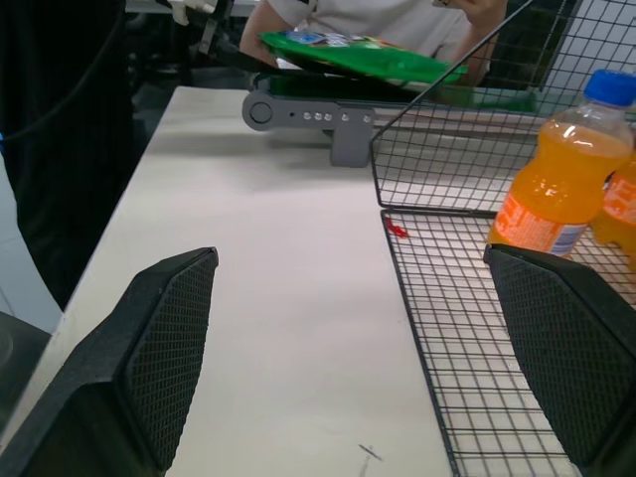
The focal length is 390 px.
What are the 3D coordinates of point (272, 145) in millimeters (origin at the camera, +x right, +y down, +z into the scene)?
(-51, -112, 479)

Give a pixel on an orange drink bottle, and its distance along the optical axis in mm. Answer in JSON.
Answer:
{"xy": [561, 169], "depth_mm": 266}

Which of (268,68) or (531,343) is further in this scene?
(268,68)

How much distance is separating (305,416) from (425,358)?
88 millimetres

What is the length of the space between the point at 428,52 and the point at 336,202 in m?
0.607

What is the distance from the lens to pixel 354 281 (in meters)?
0.300

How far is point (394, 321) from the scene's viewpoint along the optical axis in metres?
0.272

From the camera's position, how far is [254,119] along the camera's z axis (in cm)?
41.1

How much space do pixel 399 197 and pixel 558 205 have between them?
157mm

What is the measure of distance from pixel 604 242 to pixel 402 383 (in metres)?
0.257

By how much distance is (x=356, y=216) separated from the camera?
372mm

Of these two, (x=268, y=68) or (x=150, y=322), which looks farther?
(x=268, y=68)

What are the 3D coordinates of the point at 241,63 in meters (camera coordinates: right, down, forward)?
(-0.086, -0.205, 0.458)

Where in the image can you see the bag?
(349, 54)

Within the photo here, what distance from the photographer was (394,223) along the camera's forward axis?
0.368m

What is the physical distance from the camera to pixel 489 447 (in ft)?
0.678

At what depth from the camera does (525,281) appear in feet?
0.279

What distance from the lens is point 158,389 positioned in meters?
0.065

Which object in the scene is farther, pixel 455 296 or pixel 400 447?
pixel 455 296
